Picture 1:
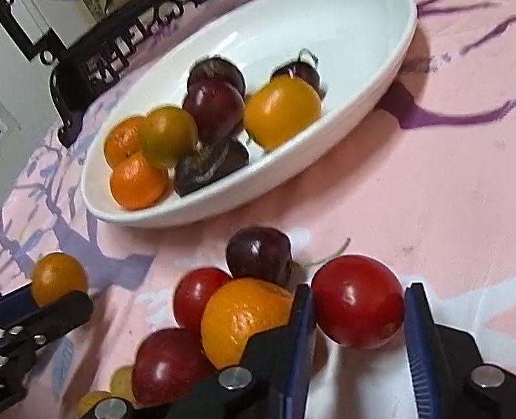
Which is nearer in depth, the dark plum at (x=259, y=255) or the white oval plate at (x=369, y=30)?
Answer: The dark plum.
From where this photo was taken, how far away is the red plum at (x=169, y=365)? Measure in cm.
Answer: 14.5 cm.
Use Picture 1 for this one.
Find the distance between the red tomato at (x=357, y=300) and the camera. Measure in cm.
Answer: 11.6 cm.
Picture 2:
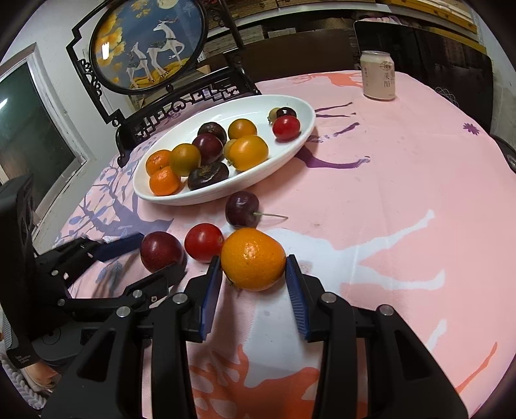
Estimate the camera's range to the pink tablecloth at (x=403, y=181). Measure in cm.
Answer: 14.1 cm.
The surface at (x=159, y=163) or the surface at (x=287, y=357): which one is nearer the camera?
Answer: The surface at (x=287, y=357).
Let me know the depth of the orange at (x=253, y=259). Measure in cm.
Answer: 10.6 cm.
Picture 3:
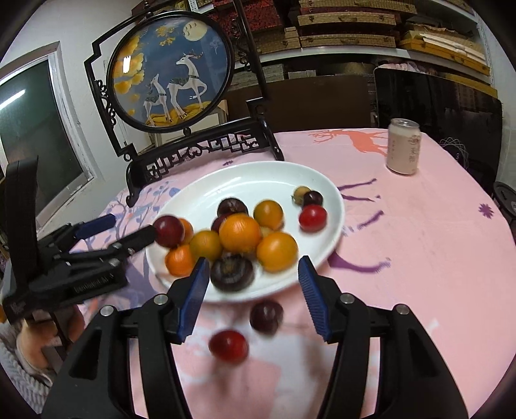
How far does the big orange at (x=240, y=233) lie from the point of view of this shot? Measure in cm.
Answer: 18.0 cm.
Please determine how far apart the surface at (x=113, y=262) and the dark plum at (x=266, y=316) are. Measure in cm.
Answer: 12.1 cm.
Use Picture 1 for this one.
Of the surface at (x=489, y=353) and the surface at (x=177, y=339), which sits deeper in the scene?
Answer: The surface at (x=177, y=339).
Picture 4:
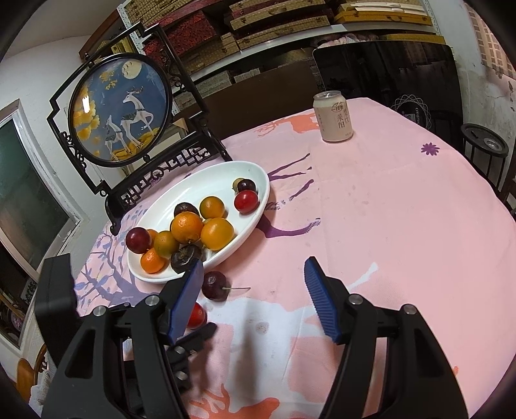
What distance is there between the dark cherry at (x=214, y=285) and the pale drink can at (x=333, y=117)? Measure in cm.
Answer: 31.7 cm.
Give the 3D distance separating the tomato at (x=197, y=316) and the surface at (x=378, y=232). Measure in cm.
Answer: 19.6 cm.
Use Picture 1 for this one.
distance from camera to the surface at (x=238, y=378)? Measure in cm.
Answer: 8.1 cm.
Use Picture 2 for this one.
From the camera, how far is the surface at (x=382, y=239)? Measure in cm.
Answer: 11.9 cm.
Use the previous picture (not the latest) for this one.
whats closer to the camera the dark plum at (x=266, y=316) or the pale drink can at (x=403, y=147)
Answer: The dark plum.
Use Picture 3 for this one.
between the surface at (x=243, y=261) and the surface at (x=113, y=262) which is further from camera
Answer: The surface at (x=243, y=261).
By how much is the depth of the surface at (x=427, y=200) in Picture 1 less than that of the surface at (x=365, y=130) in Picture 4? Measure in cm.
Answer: 16.1 cm.
